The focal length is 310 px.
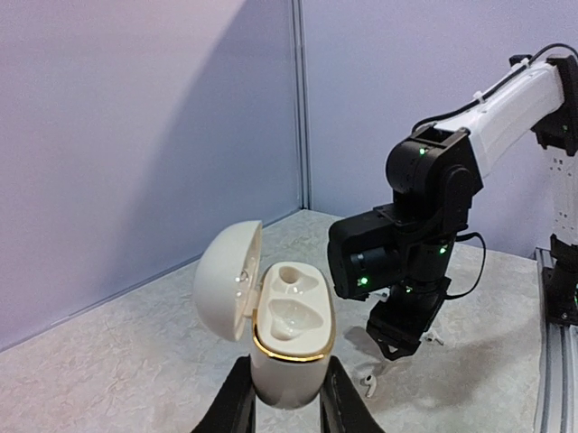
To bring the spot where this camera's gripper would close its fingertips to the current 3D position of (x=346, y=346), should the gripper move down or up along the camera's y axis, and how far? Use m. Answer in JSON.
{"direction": "down", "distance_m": 0.143}

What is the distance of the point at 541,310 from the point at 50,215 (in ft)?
2.983

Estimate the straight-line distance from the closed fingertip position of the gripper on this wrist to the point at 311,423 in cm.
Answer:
27.8

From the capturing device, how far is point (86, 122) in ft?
1.556

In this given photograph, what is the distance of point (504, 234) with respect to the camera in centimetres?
65.8

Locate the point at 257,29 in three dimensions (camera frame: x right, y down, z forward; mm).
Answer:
(-79, -510, 749)

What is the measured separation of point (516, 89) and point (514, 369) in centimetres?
36.2

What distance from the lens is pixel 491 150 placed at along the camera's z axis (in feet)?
0.780

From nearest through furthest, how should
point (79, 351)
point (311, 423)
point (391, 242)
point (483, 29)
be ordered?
point (391, 242)
point (311, 423)
point (79, 351)
point (483, 29)

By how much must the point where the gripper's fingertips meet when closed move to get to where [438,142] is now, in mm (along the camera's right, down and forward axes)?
(136, -115, 156)

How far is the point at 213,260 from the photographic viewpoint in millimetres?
80

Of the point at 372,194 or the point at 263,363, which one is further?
the point at 372,194

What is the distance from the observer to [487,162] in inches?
9.37

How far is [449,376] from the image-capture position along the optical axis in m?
0.329

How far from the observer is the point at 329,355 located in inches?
2.90

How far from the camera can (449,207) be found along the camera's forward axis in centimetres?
22.6

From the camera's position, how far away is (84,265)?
1.697 ft

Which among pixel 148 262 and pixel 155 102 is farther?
pixel 148 262

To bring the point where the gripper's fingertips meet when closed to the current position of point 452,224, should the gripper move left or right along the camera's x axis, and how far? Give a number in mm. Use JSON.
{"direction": "right", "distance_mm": 141}

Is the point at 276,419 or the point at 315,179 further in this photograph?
the point at 315,179

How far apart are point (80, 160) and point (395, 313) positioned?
0.570m

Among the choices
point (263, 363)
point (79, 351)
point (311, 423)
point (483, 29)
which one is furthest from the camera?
point (483, 29)

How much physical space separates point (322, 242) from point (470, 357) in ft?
1.492

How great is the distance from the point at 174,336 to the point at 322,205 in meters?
0.683

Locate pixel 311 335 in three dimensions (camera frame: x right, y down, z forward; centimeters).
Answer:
(0.6, 3.2, 7.6)

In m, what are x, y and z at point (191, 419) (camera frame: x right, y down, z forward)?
(-0.114, 0.248, 0.299)

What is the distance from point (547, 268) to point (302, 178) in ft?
2.540
